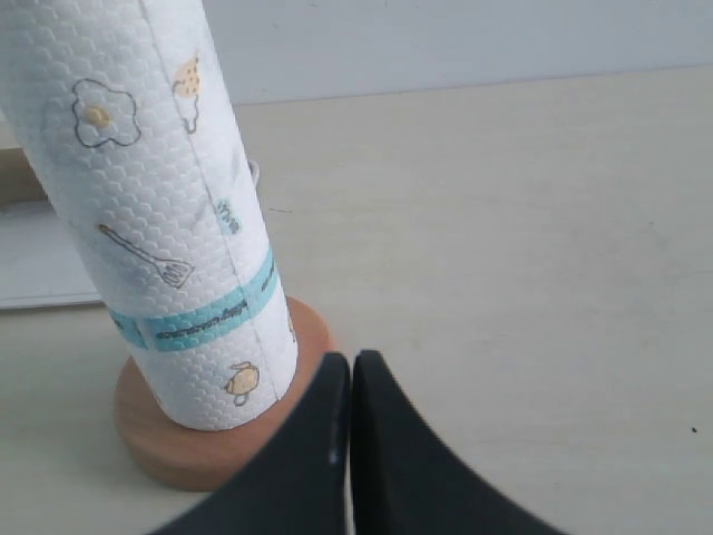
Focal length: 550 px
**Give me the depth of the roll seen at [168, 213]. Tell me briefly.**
It's about 18.9 centimetres away.

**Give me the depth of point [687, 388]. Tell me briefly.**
It's about 29.3 centimetres away.

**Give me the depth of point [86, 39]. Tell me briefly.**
It's about 15.1 centimetres away.

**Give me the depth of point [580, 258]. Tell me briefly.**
It's about 38.5 centimetres away.

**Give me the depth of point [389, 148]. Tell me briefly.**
It's about 55.1 centimetres away.

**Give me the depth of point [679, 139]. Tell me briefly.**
It's about 49.5 centimetres away.

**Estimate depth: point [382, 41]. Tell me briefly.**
Maybe 62.6 centimetres.

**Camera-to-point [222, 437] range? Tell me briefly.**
I'd say 27.1 centimetres.

